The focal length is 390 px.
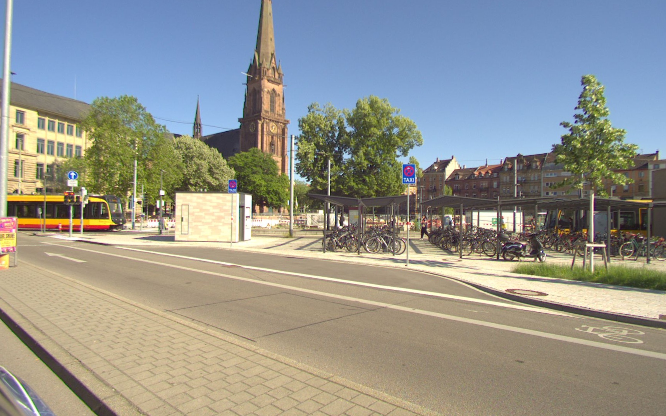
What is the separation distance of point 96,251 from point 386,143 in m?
48.2

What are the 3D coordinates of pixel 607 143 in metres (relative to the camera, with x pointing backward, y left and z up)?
(-11.32, -8.05, 1.84)

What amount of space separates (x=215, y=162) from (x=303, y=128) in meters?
22.4

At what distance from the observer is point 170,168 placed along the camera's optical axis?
6534 cm

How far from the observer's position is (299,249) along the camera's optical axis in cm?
1932

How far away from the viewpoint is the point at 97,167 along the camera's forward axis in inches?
2498

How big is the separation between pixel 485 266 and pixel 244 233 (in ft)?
47.8

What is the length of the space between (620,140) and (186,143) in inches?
2847

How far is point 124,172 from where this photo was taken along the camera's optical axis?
58.9m

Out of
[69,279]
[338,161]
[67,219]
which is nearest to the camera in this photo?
[69,279]

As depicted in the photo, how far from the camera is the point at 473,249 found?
16.9 metres

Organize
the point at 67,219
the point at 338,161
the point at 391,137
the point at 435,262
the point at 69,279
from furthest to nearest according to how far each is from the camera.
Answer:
the point at 338,161 → the point at 391,137 → the point at 67,219 → the point at 435,262 → the point at 69,279

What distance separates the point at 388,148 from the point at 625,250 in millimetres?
47959

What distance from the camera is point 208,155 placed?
240ft

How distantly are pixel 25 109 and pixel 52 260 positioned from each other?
7076 cm

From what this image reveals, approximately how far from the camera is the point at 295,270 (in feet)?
37.6

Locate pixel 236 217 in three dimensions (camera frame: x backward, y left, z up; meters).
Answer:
(-22.24, 5.54, -0.53)

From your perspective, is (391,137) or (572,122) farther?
(391,137)

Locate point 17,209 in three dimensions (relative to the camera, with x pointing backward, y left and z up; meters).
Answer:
(-36.42, 29.73, -0.15)

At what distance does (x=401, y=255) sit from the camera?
16971 millimetres

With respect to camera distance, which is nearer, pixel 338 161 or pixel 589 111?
pixel 589 111

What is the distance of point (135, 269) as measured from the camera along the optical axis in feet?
36.0

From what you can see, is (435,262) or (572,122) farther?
(435,262)
